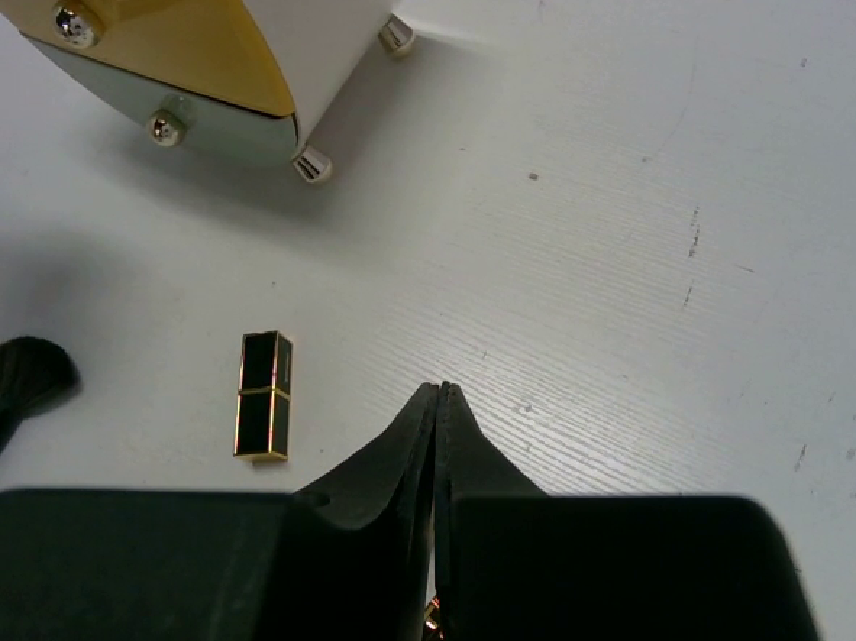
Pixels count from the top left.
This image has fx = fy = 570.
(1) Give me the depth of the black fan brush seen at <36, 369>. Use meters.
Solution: 0.364 m
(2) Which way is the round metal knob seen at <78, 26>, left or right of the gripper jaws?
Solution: left
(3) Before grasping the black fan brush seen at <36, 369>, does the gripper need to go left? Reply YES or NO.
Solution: YES
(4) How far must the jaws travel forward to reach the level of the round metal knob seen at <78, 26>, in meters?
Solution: 0.228 m
